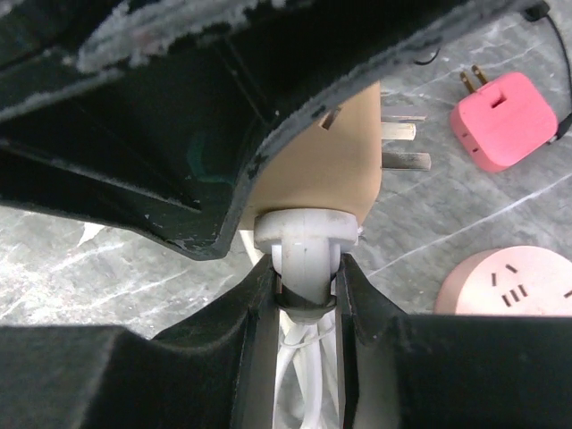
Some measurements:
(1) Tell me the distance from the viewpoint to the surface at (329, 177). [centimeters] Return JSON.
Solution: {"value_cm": 10.7}
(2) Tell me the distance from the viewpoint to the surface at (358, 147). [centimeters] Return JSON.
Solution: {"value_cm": 10.6}
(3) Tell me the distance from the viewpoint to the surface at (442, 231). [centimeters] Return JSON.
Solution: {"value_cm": 25.0}
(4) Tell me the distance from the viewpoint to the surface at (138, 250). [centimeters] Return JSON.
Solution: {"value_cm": 23.9}
